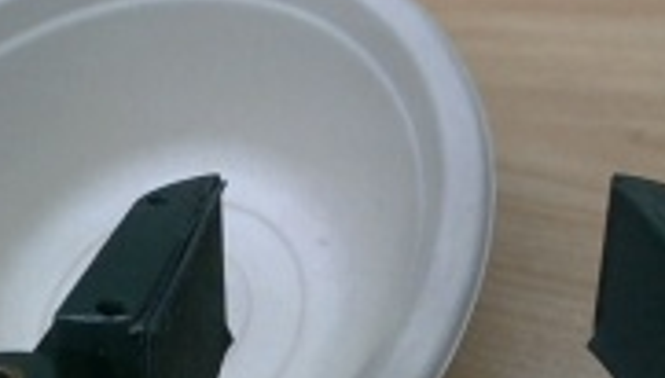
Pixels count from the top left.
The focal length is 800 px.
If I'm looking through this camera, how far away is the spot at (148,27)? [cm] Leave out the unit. 16.9
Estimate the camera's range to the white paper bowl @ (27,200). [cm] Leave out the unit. 17.7
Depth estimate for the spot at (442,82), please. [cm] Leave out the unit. 12.8
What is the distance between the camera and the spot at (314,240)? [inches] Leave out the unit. 6.7
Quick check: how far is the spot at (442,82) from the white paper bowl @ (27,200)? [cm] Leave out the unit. 10.0
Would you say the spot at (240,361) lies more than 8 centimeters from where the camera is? yes
